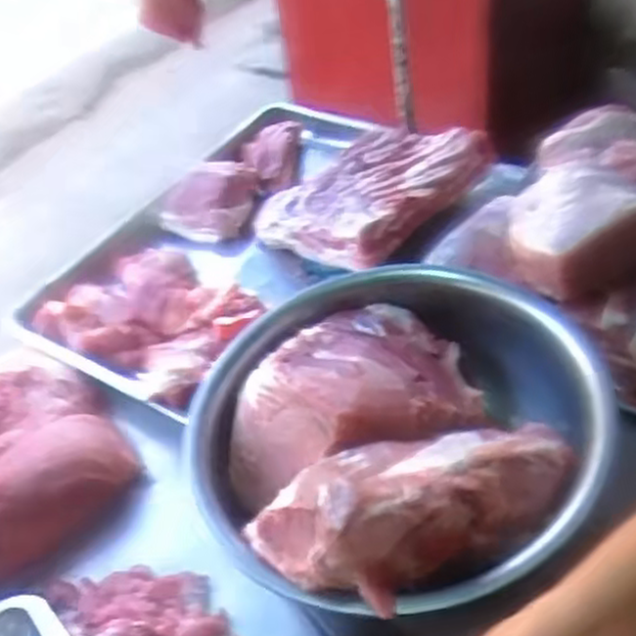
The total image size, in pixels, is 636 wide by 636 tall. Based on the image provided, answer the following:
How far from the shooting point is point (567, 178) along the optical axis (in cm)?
83.0

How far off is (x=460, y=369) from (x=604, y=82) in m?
1.916

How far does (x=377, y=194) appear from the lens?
3.304 feet

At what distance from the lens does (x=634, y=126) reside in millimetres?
983

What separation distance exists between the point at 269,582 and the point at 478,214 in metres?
0.519

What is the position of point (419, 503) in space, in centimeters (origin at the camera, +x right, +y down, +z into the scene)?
(7.5, 13.7, 57.0)

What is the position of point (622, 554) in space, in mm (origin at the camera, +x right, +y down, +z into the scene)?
(163, 127, 406)

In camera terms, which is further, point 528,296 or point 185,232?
point 185,232

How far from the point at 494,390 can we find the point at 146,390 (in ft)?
1.235

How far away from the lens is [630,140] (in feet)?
3.121

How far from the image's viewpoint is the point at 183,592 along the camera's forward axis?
726 millimetres

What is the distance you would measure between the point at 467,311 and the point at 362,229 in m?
0.189

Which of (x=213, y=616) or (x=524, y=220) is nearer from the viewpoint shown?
(x=213, y=616)

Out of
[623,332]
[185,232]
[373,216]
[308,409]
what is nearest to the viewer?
[308,409]

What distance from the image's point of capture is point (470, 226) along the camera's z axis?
2.974 ft

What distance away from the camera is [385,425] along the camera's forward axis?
0.677 meters

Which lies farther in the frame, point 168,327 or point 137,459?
point 168,327

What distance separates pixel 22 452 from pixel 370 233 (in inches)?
17.79

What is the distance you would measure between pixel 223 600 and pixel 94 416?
0.257m

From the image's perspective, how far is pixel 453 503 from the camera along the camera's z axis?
57.8cm

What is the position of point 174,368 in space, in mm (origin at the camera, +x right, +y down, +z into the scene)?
(-157, 55, 860)

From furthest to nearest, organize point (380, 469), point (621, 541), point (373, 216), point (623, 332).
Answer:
point (373, 216), point (623, 332), point (380, 469), point (621, 541)

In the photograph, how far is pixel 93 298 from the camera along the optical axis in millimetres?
1018
